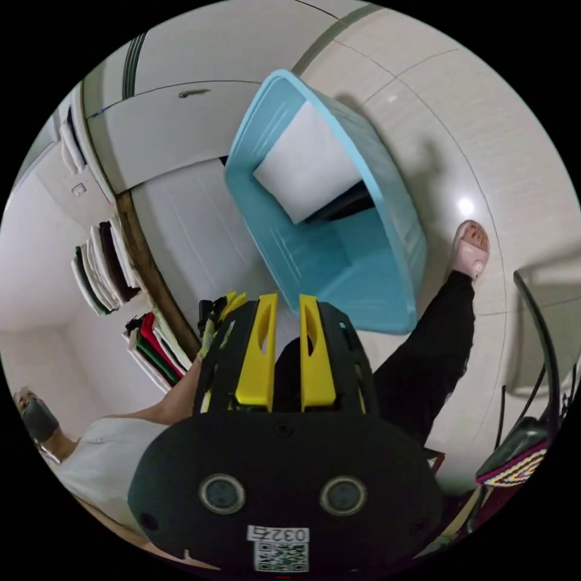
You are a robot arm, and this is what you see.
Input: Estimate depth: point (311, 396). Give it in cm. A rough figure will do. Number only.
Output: 6
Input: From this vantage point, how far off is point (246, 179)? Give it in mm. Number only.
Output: 443
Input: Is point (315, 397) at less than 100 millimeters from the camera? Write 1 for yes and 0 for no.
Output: 1
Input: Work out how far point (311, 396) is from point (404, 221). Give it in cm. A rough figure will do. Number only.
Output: 30
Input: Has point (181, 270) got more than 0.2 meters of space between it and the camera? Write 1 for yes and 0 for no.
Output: 1
